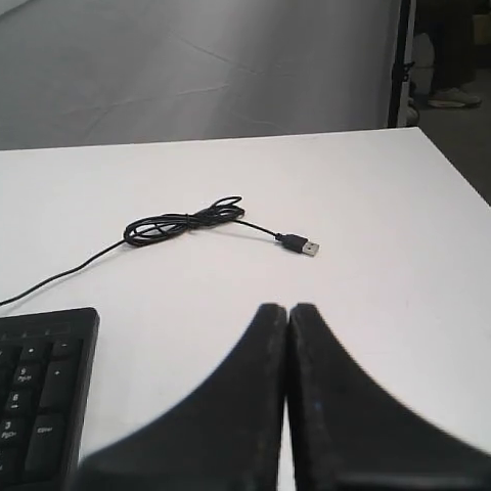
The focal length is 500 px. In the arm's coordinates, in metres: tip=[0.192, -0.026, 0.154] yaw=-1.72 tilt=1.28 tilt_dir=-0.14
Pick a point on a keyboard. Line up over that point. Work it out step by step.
Keyboard: pixel (20, 367)
Going straight down, the gripper lands: below the image
Offset right in the image ≈ -0.162 m
Offset up in the image ≈ 0.123 m
Image right, in the arm's axes = (cos(yaw), sin(yaw)) = (cos(-1.72), sin(-1.72)) = (-0.149, -0.989)
Image up, in the arm's axes = (-sin(yaw), cos(yaw)) = (0.989, -0.149)
Move = offset right × image right + offset up × image up = -0.162 × (-0.149, -0.989) + 0.123 × (0.989, -0.149) = (0.146, 0.142) m
Goal = tip + move = (0.192, -0.026) + (0.146, 0.142) = (0.338, 0.116) m
Distance to move = √(0.146² + 0.142²) = 0.204 m
Lined up before moving (within 0.02 m)? 0.204 ≥ 0.02, so no
